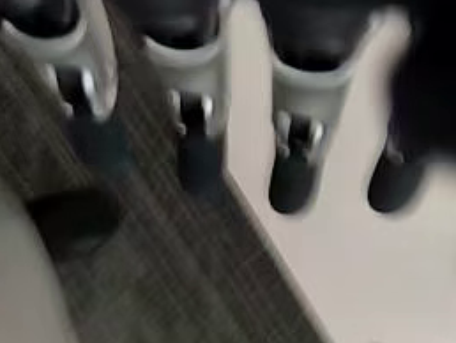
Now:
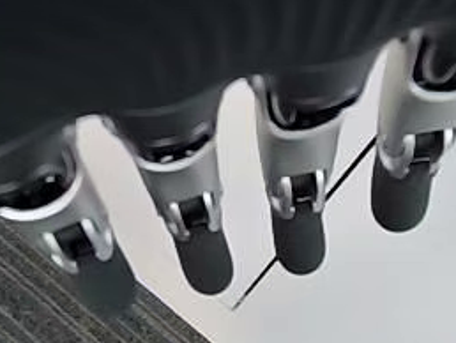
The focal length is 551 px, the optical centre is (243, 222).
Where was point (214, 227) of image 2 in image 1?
moved
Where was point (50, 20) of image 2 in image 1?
on the gripper
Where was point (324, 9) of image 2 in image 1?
on the gripper
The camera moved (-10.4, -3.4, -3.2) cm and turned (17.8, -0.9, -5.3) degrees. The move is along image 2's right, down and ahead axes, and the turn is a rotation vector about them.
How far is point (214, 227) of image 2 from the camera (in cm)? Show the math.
In image 1: it moved, so can't triangulate
Depth by eye ≈ 16.9 cm
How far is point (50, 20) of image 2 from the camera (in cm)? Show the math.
In image 1: it moves with the camera, so can't triangulate
Depth by eye ≈ 6.7 cm
